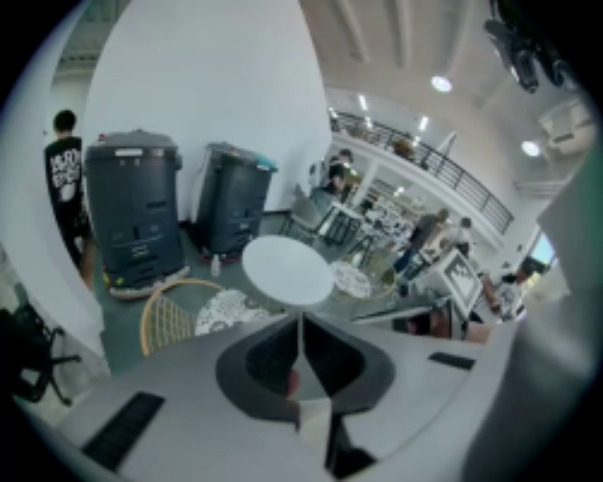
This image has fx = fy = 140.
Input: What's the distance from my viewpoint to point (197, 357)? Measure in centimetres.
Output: ~4.4 centimetres.
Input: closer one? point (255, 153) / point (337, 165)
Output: Point (255, 153).
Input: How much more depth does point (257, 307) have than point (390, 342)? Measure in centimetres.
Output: ~59.4 centimetres.
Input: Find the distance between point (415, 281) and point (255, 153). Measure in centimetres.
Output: ~136.9 centimetres.
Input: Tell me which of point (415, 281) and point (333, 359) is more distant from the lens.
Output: Point (415, 281).
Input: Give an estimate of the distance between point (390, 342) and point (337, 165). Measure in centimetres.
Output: ~226.2 centimetres.
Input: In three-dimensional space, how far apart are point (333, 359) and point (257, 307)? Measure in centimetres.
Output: ~67.2 centimetres.
